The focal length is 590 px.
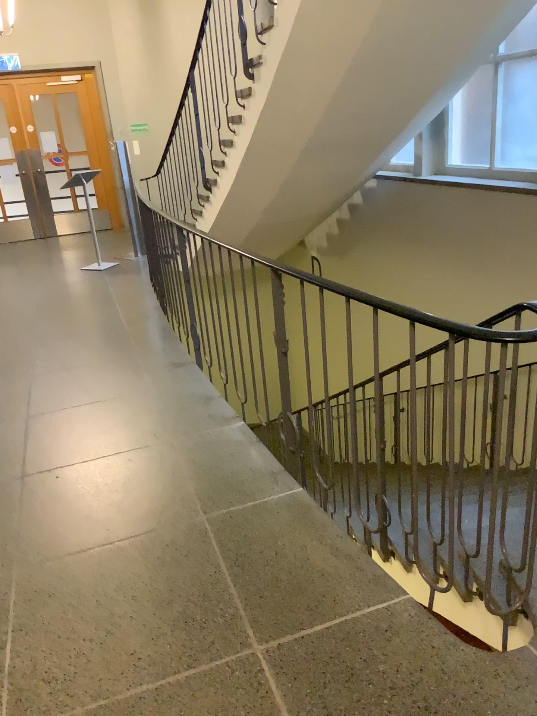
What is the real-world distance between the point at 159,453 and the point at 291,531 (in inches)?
34.1

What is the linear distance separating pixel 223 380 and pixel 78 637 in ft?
5.18

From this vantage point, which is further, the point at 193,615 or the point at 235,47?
the point at 235,47

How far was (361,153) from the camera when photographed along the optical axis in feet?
15.5

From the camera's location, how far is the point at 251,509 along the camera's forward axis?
231cm

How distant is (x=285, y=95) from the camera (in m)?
3.83

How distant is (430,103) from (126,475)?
10.7ft

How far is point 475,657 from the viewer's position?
1.60 m

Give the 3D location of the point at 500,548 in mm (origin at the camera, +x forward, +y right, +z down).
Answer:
(1763, 693, 588)

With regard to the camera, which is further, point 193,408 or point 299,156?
point 299,156

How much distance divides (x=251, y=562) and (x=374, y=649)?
52 centimetres

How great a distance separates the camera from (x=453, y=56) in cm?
365

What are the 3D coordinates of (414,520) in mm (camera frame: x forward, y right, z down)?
(2357, 582, 675)

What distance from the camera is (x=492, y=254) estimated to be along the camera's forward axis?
4.64 meters

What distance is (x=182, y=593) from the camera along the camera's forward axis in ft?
6.31

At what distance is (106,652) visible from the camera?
1726 millimetres

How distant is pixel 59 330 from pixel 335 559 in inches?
133

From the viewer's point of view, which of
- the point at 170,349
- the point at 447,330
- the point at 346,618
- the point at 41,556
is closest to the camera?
the point at 447,330

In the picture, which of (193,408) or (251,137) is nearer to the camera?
(193,408)

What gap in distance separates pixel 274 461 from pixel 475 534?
0.94 metres

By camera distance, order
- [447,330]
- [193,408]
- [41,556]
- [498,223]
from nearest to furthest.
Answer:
[447,330] → [41,556] → [193,408] → [498,223]

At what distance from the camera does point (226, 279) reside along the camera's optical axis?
291 centimetres

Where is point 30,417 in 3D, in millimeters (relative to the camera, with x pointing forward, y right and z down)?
(3283, -1307, 368)
